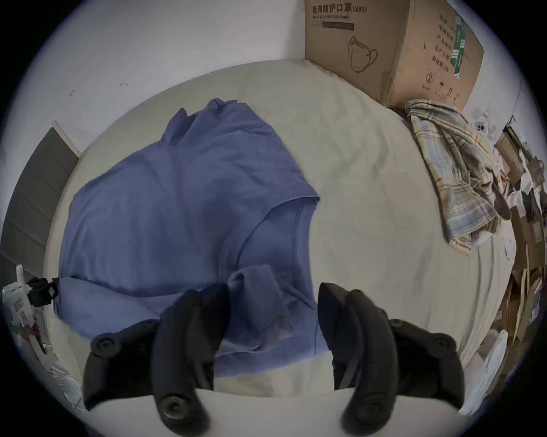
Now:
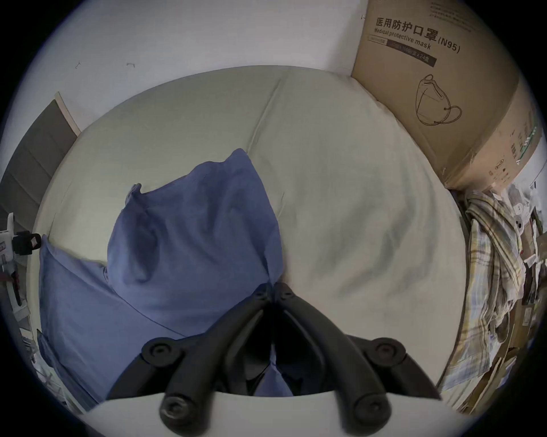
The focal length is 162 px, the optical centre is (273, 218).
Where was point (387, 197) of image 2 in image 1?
[322, 108]
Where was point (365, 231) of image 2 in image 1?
[308, 120]
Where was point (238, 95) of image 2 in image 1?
[222, 86]
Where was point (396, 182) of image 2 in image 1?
[330, 102]
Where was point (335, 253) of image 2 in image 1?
[291, 128]
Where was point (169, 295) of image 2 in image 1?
[201, 158]
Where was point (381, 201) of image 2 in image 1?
[318, 110]
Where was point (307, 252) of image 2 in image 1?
[275, 129]
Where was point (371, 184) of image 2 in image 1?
[311, 105]
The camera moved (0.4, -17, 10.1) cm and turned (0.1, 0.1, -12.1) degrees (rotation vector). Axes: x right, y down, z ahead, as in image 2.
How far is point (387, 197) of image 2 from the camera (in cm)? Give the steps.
In image 1: (322, 108)
Lens distortion: too large to triangulate
Estimated depth ≈ 16.7 cm
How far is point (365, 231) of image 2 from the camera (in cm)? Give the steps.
In image 1: (308, 120)
Lens distortion: too large to triangulate
Estimated depth ≈ 14.6 cm
